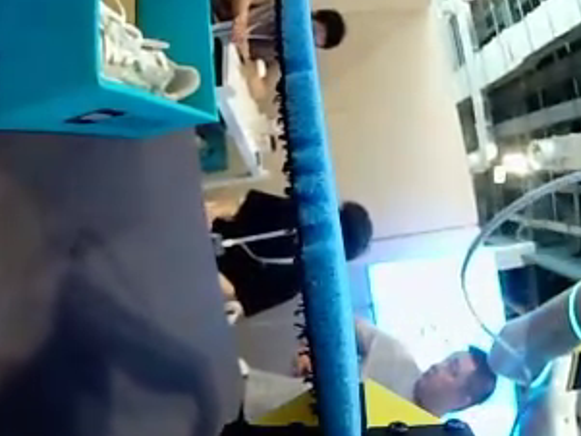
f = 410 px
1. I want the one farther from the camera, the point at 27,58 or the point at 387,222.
point at 387,222
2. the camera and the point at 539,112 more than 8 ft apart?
Yes.
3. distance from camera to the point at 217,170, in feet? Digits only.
7.1
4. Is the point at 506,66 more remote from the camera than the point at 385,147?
Yes.
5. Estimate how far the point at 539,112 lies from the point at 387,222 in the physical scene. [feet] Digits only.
15.6
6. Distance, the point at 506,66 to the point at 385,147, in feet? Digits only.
15.3
